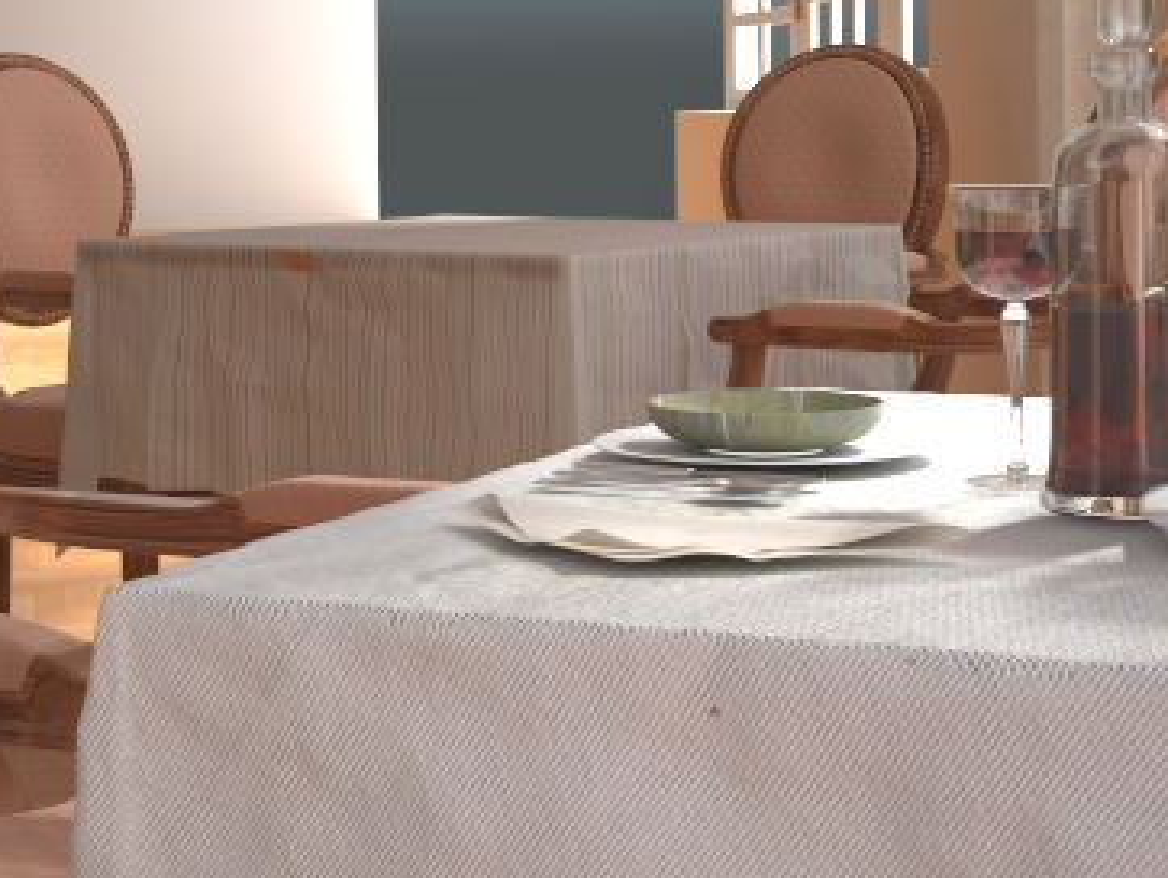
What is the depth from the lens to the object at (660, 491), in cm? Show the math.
Edges: (530, 489), (806, 492)
Actual size parallel to the image plane ~ 12.5 cm
Size in the image = sqrt((806 - 530)**2 + (492 - 489)**2) = 276 px
Focal length ~ 2860 px
Depth = focal length * actual size / size in the image = 2860 * 12.5 / 276 = 129.5 cm
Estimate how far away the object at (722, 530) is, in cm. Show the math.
Edges: (503, 494), (963, 527)
Actual size parallel to the image plane ~ 18.2 cm
Size in the image = sqrt((963 - 503)**2 + (527 - 494)**2) = 461 px
Depth = focal length * actual size / size in the image = 2860 * 18.2 / 461 = 112.9 cm
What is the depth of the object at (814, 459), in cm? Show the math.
Edges: (597, 443), (925, 457)
Actual size parallel to the image plane ~ 16.3 cm
Size in the image = sqrt((925 - 597)**2 + (457 - 443)**2) = 328 px
Depth = focal length * actual size / size in the image = 2860 * 16.3 / 328 = 142.1 cm
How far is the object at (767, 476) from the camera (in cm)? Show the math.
Edges: (580, 461), (820, 476)
Actual size parallel to the image plane ~ 11.2 cm
Size in the image = sqrt((820 - 580)**2 + (476 - 461)**2) = 240 px
Depth = focal length * actual size / size in the image = 2860 * 11.2 / 240 = 133.5 cm
